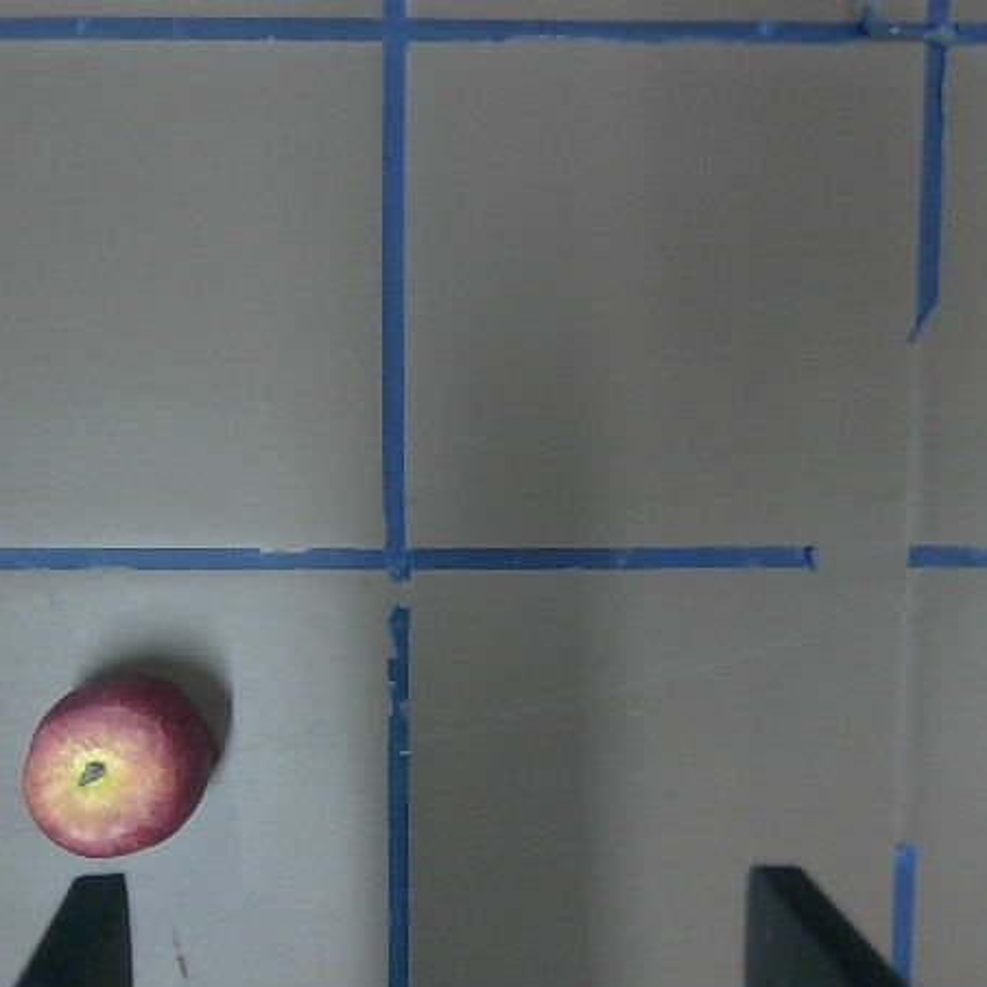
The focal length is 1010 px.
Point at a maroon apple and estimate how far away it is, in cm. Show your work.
Location: (121, 754)
Edges: (29, 810), (204, 722)
Apparent size = sqrt((204 - 29)**2 + (810 - 722)**2) = 196 px
True size ~ 8.0 cm
Depth = focal length * true size / apparent size = 1010 * 8.0 / 196 = 41.2 cm
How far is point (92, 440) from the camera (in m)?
0.460
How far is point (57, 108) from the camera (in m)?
0.449
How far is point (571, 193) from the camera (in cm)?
45.3
